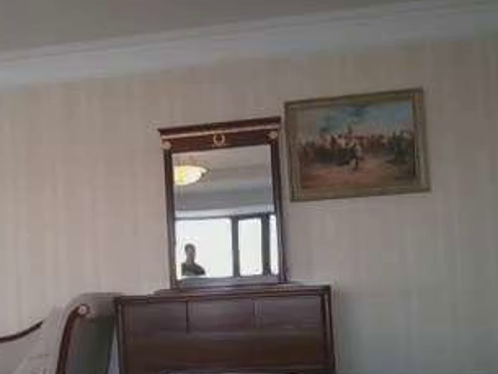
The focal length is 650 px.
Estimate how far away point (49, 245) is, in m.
4.012
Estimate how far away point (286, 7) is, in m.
3.614
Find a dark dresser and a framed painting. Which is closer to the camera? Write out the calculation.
Dark dresser: pixel (249, 327), depth ≈ 332.0 cm
Framed painting: pixel (355, 144), depth ≈ 370.7 cm
Comparison: 332.0 < 370.7
Closer: dark dresser
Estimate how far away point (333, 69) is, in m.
3.754
